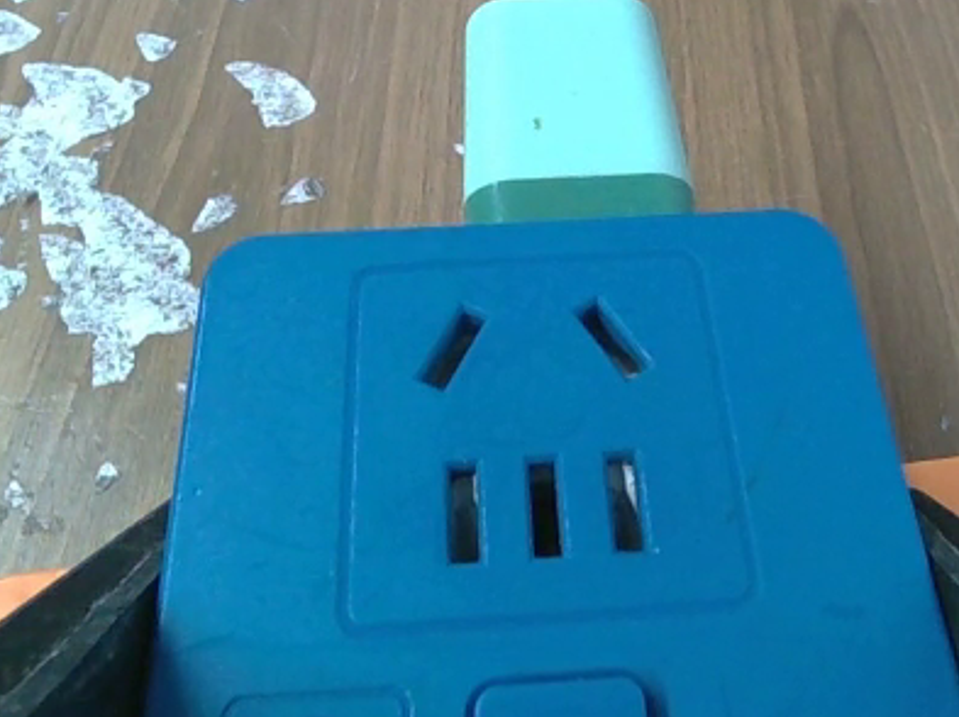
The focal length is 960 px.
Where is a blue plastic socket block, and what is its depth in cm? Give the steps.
Pixel: (540, 515)
Edges: (174, 507), (908, 507)
Apparent span = 908 - 174 = 734 px
Real span ≈ 5.7 cm
Distance from the camera = focal length × real span / apparent span = 960 × 5.7 / 734 = 7.5 cm
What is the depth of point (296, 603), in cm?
6.9
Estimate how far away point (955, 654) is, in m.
0.074
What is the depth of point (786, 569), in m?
0.072
